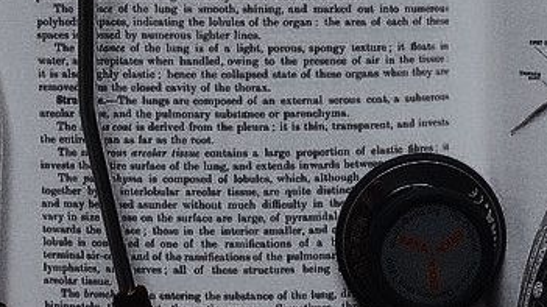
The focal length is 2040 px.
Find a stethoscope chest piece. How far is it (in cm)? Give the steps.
Pixel: (419, 239)
Edge pixels: (363, 304), (476, 172)
Size in pixels = √((476 - 363)² + (304 - 172)²) = 174 px
True size ≈ 4.8 cm
Distance = focal length × true size / size in pixels = 2040 × 4.8 / 174 = 56.3 cm
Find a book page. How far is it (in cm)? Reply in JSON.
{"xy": [231, 206], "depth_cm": 57.6}
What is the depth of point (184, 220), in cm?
57.6
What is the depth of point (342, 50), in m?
0.57
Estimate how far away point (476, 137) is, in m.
0.58
